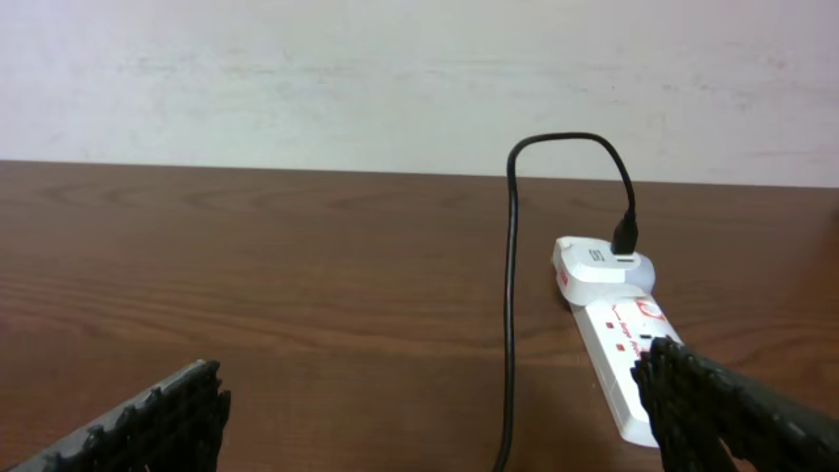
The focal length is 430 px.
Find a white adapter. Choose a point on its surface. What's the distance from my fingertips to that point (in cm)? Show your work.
Where the fingertips would meet: at (414, 390), depth ≈ 9.5 cm
White adapter: at (604, 281), depth ≈ 32.0 cm
Ahead = object depth - fingertip depth = 32.0 - 9.5 = 22.5 cm
Right of the fingertips ≈ 14.3 cm
Down from the fingertips ≈ 0.1 cm
Distance = √(ahead² + right² + down²) = √(22.5² + 14.3² + 0.1²) = 26.7 cm
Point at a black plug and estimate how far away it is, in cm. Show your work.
Position in the image: (624, 237)
Edges: (621, 254), (631, 213)
Span in the image = √((631 - 621)² + (254 - 213)²) = 42 px
Physical span ≈ 3.3 cm
Depth = focal length · physical span / span in the image = 430 · 3.3 / 42 = 33.8 cm
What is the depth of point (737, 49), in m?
0.51
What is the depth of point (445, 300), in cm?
37.6
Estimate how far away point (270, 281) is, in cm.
39.9
